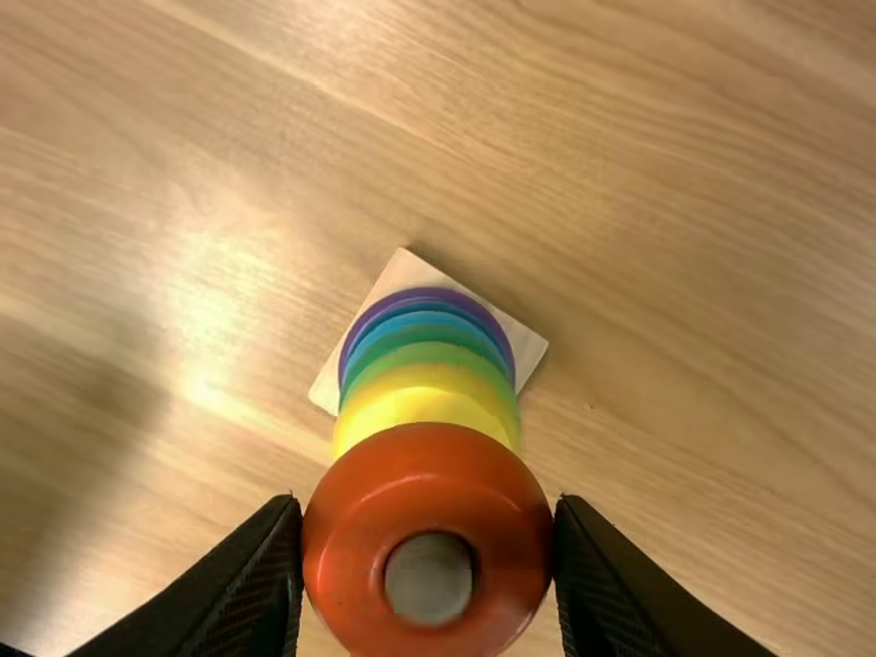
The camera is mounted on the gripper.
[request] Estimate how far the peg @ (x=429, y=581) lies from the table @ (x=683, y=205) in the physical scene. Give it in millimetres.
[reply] Looks like 235 mm.
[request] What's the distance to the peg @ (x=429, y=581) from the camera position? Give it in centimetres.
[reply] Somewhere near 8 cm.
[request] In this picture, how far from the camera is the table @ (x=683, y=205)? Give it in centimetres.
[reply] The table @ (x=683, y=205) sits about 26 cm away.
